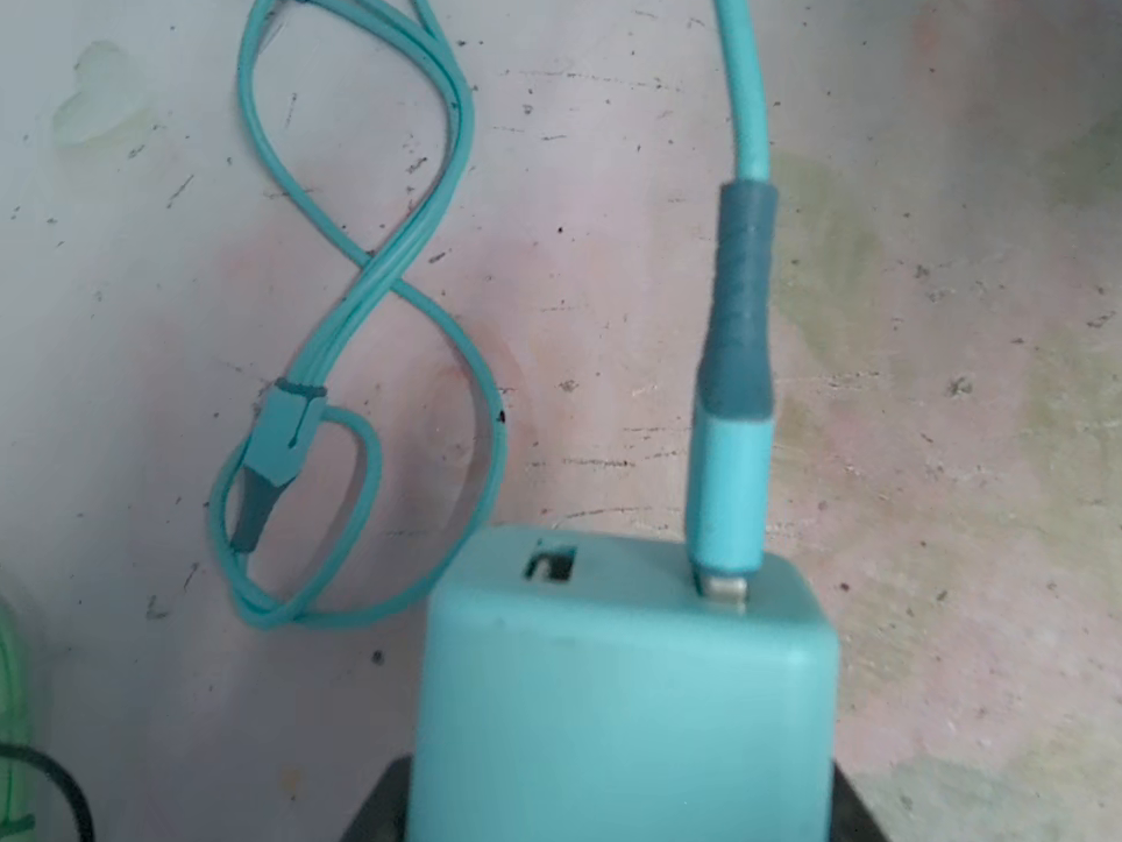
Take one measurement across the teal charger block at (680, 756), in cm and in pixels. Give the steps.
Actual span ≈ 3.8 cm
Edges: (416, 741), (832, 766)
Span in the image = √((832 - 416)² + (766 - 741)²) = 417 px
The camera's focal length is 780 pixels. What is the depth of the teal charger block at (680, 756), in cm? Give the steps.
Depth = focal length · actual span / span in the image = 780 · 3.8 / 417 = 7.1 cm
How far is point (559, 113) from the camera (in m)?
0.207
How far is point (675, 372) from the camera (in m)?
0.184
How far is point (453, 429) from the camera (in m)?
0.194
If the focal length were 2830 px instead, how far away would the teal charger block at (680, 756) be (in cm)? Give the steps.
Depth = focal length · actual span / span in the image = 2830 · 3.8 / 417 = 25.8 cm
